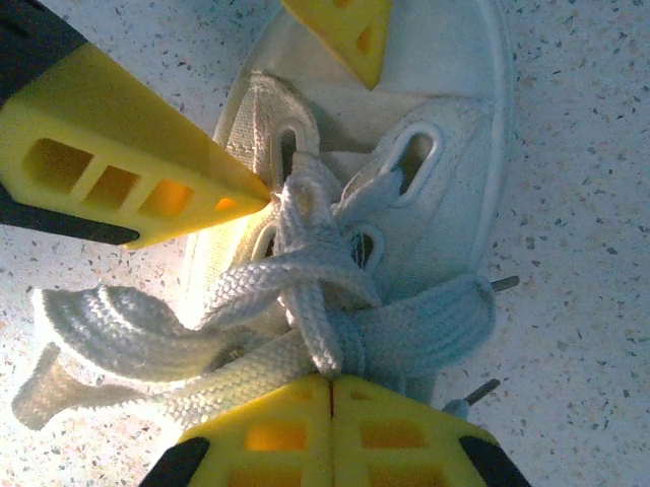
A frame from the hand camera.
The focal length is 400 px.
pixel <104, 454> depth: 18 cm
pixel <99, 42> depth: 18 cm
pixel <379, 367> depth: 9 cm
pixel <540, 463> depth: 15 cm
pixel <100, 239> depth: 9 cm
